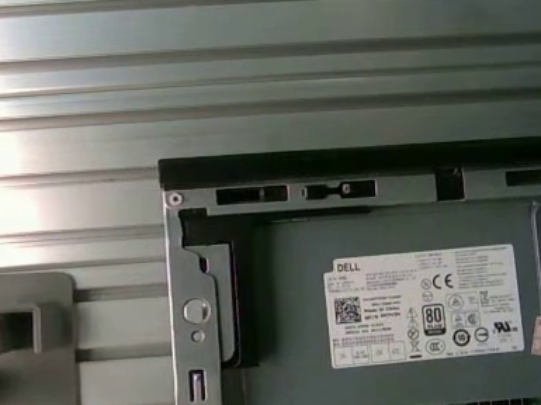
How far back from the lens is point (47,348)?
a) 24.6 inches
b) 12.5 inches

b)

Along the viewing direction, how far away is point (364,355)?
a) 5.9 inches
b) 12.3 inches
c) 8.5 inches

c)

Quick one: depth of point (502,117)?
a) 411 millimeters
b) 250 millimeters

a)

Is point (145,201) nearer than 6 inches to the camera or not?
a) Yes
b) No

b)

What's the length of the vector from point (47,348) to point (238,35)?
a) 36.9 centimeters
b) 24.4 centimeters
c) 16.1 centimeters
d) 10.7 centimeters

b)

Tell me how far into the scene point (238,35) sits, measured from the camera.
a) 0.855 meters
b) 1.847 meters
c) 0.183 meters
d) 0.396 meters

d)

